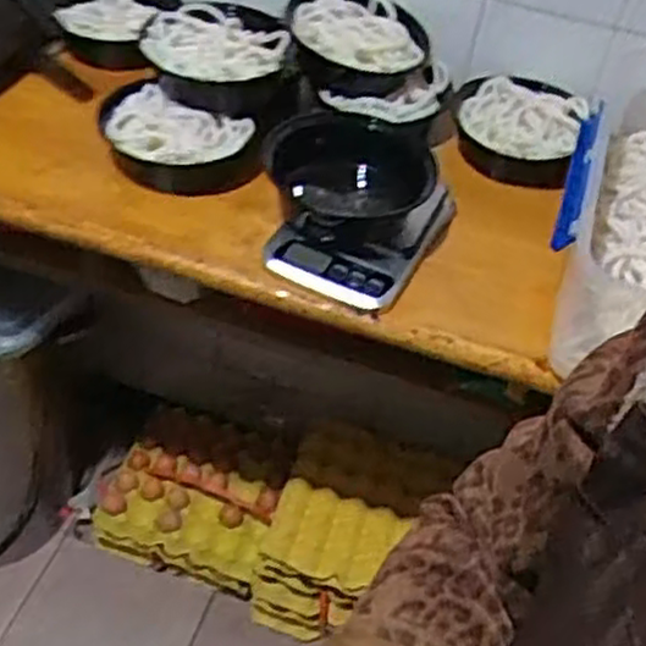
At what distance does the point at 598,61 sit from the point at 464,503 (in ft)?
2.64

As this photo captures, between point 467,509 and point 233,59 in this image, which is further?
point 233,59

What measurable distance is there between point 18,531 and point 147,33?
107.5cm

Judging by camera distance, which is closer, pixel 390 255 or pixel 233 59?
pixel 390 255

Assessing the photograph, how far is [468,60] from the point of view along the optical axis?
110.7cm

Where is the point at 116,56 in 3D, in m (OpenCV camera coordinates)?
(-0.258, -0.333, 1.100)

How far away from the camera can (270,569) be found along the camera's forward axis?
150.9 cm

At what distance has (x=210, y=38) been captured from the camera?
1.01m

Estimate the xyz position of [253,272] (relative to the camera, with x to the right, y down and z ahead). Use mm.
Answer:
(-69, -50, 875)

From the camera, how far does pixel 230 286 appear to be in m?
0.90

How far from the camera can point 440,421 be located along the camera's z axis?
1.59 m

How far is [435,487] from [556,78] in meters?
0.77

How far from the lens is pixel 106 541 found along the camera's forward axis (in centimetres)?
163.5

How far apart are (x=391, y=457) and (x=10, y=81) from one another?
90.7cm

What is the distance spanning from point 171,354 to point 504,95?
32.90 inches

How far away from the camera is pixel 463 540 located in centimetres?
40.0

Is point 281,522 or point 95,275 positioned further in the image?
point 281,522

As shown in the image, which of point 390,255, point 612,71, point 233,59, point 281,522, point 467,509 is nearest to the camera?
point 467,509

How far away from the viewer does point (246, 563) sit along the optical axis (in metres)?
1.61

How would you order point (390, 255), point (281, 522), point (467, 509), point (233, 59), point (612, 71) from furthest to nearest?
1. point (281, 522)
2. point (612, 71)
3. point (233, 59)
4. point (390, 255)
5. point (467, 509)

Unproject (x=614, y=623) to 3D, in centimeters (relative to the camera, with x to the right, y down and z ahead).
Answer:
(7.4, 7.7, 22.8)

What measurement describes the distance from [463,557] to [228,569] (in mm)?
1280

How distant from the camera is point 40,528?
5.526 ft
